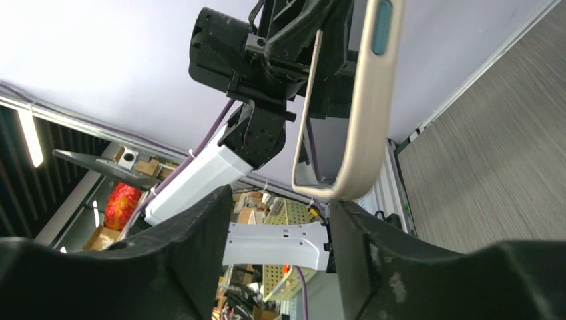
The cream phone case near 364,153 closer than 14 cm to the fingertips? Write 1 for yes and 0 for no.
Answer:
1
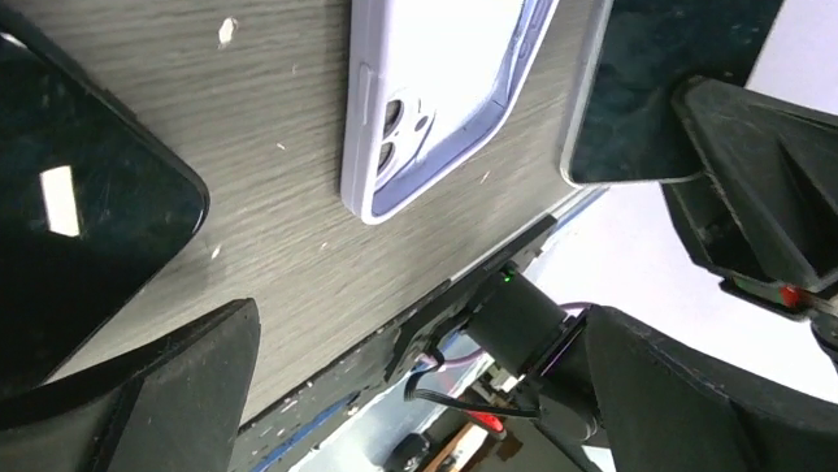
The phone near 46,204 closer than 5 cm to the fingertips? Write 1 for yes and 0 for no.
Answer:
0
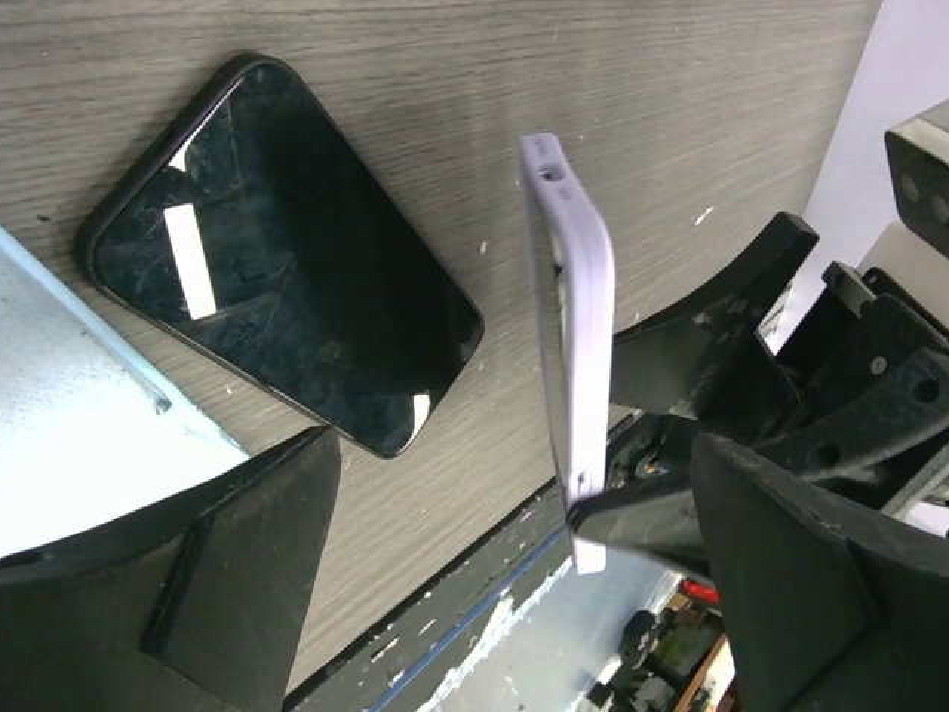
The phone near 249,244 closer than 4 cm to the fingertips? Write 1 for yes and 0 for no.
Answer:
0
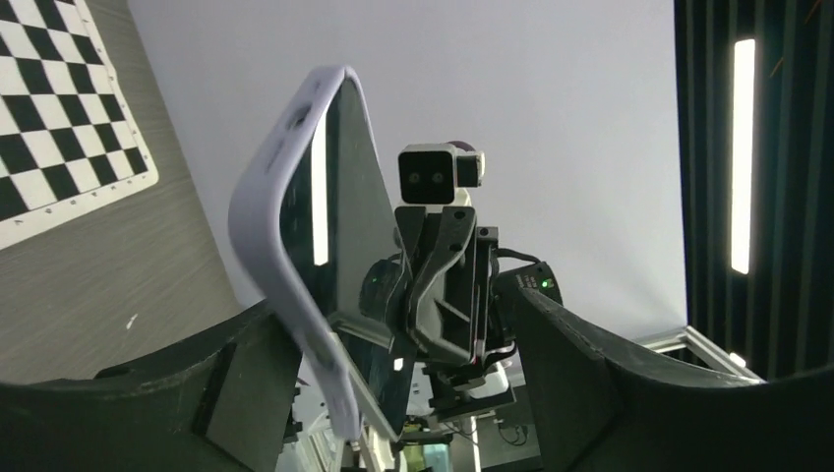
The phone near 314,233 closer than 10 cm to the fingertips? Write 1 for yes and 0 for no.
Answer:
1
